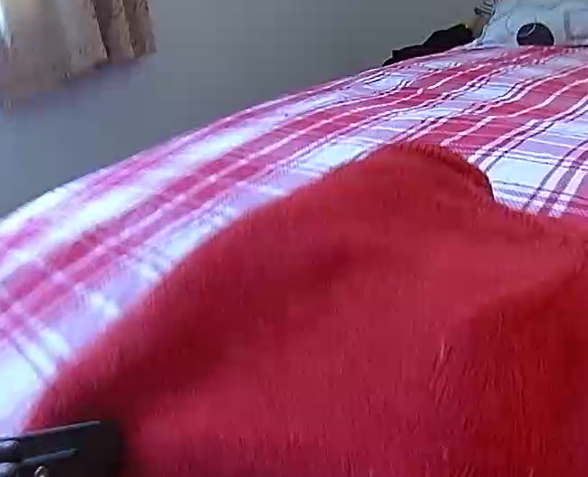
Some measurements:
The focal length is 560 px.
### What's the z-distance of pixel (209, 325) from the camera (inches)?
6.6

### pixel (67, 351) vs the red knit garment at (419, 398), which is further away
pixel (67, 351)

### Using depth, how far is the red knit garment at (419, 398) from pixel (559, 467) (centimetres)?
3.4

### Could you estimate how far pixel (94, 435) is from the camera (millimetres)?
144

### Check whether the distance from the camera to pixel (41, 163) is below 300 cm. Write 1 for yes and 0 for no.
1

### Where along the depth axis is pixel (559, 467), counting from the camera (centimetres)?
10.1

